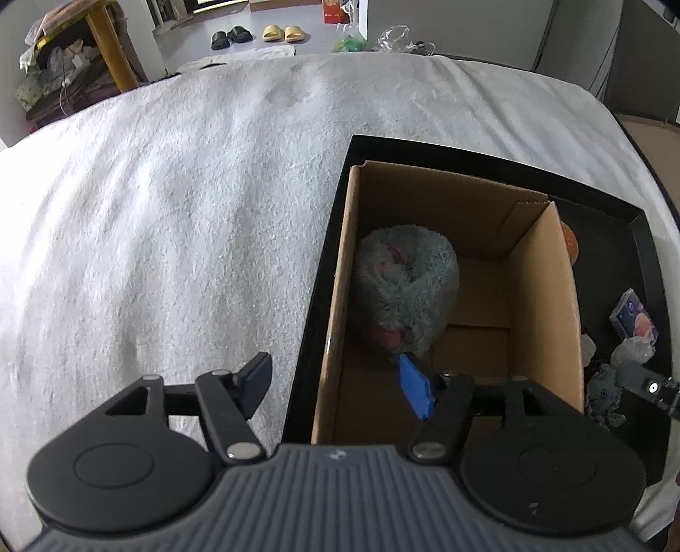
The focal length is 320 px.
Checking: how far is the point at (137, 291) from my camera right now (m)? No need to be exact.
Roughly 0.26 metres.
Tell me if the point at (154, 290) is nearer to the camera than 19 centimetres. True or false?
False.
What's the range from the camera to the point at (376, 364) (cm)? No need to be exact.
Roughly 21 centimetres.
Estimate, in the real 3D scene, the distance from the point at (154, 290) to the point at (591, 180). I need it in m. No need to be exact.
Roughly 0.54 metres.
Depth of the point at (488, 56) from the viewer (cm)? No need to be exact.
Roughly 107 centimetres.
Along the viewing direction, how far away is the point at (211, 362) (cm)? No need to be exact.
Roughly 23 centimetres.
